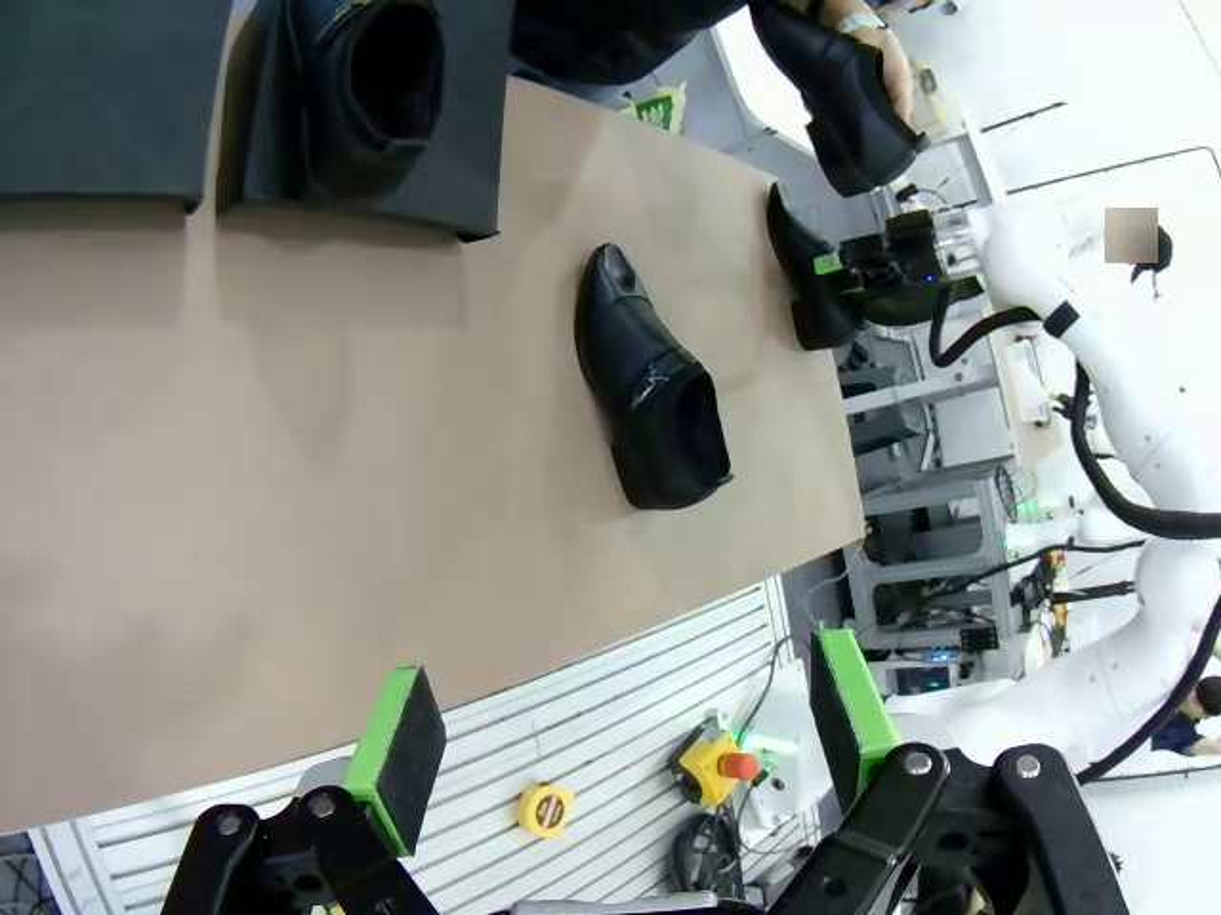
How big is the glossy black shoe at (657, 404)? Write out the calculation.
Actual size ≈ 26.9 cm
Opposite edges: (602, 246), (691, 503)
Size in pixels = √((691 - 602)² + (503 - 246)²) = 272 px
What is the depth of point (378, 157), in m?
0.356
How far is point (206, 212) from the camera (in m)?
0.417
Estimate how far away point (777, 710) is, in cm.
95.9
